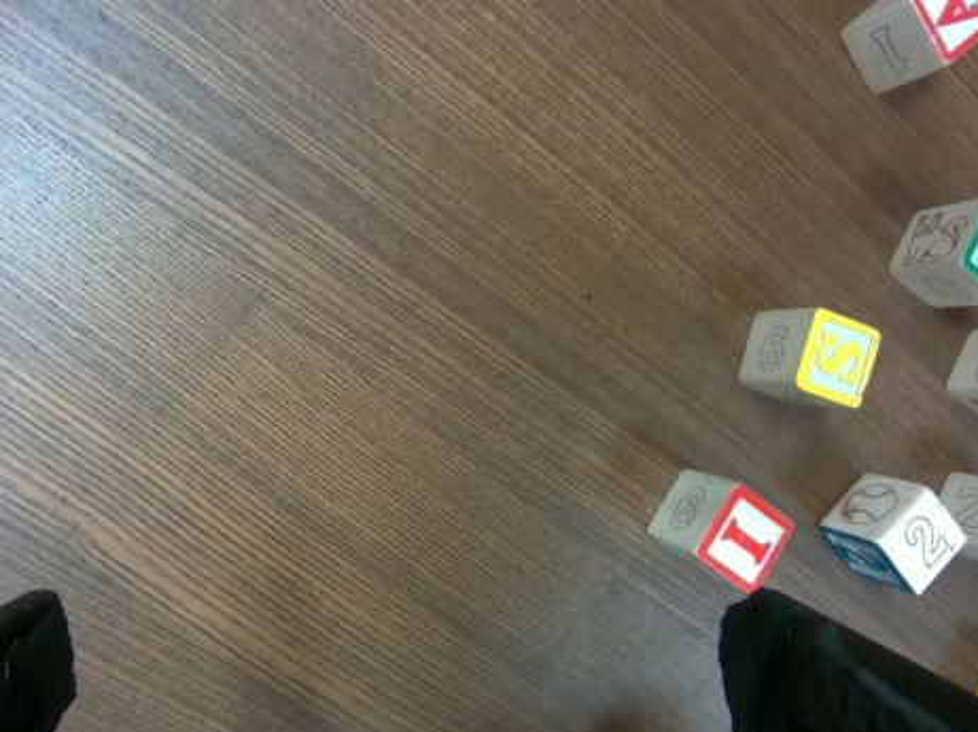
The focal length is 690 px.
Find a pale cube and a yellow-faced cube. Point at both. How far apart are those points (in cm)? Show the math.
Pale cube: at (889, 529), depth: about 25.3 cm
Yellow-faced cube: at (811, 357), depth: about 24.0 cm
Gap in the image plane: about 7.3 cm
Depth gap = 25.3 - 24.0 = 1.3 cm
Distance = sqrt(gap in the image plane^2 + depth gap^2) = sqrt(7.3^2 + 1.3^2) = 7.4 cm
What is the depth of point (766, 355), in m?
0.256
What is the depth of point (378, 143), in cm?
23.4
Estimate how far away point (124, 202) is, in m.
0.218
